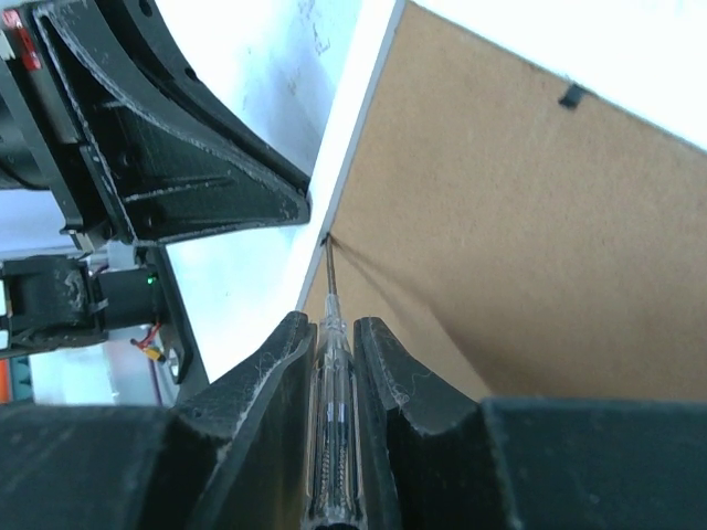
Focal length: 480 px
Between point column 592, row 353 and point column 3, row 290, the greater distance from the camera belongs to point column 3, row 290.
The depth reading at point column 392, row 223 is 0.174 m.
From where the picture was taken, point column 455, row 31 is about 0.141 m away.
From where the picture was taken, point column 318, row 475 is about 0.095 m away.
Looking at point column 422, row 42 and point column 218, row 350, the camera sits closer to point column 422, row 42.
